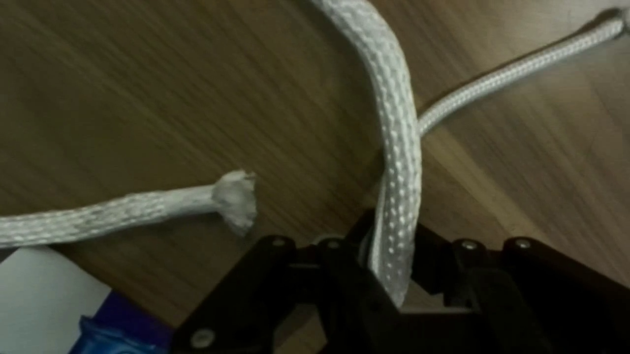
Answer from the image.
Measured in 3D, the distance from the point at x=127, y=288 to the point at x=125, y=325 is 1.8cm.
Relative to the camera, the point at x=127, y=288 sits at a depth of 18.0cm.
Between the point at x=416, y=323 and the point at x=125, y=325, the nearer to the camera turns out to be the point at x=416, y=323.
